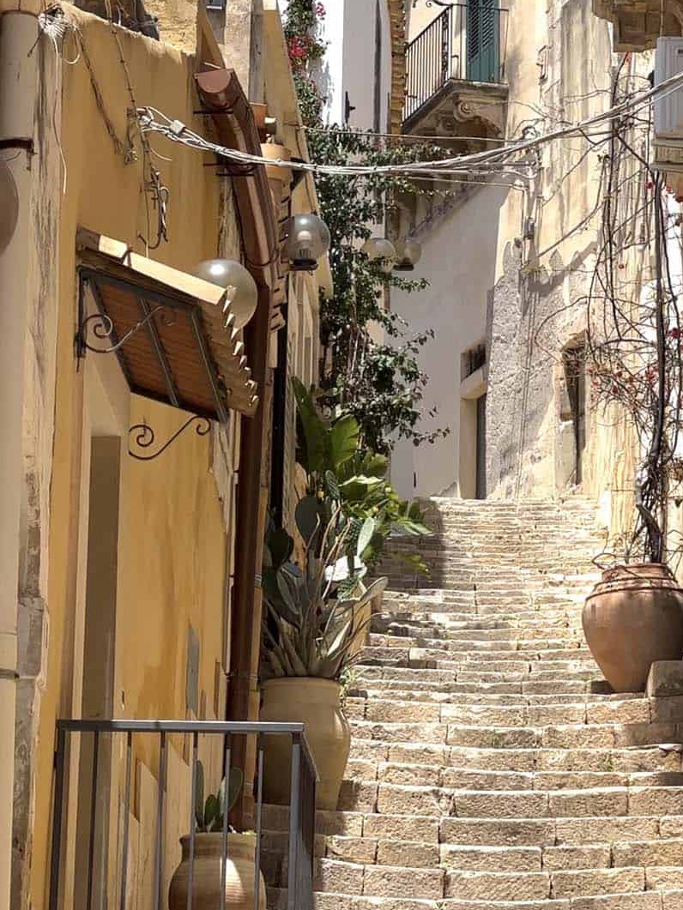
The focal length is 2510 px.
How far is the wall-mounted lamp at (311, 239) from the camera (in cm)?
1296.1
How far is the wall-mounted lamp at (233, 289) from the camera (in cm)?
961.7
